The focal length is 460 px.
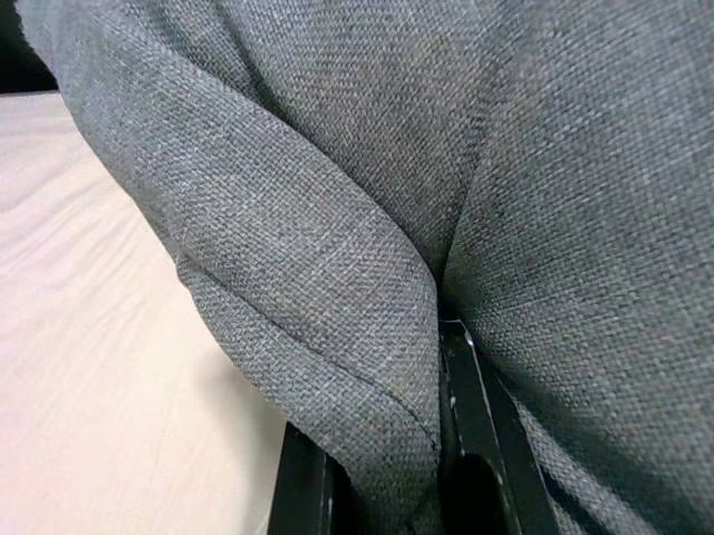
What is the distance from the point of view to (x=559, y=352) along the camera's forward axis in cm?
6.6

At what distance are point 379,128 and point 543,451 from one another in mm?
58

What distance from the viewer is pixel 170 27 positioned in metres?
0.077

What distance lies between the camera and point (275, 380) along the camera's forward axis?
2.42 inches

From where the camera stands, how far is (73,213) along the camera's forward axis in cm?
50.7

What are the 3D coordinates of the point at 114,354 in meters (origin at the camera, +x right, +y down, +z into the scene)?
(-0.197, 0.071, 0.362)

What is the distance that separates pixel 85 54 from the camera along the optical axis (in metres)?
0.087

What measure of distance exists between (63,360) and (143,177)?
0.360 m

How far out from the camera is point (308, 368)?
62mm

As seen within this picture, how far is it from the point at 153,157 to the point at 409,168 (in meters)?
0.042

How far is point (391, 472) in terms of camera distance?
0.062m

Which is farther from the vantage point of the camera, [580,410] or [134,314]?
[134,314]

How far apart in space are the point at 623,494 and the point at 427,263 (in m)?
0.046

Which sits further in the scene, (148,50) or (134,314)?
(134,314)

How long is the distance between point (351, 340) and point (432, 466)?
22 mm

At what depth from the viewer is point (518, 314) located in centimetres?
7.1

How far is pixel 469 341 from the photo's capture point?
0.080m

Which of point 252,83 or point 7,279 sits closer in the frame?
point 252,83

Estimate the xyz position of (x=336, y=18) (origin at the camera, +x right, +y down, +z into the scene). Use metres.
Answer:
(-0.004, -0.037, 0.068)

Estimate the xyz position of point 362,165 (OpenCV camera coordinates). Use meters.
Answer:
(0.000, -0.017, 0.076)

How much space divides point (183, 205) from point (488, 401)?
0.182 ft
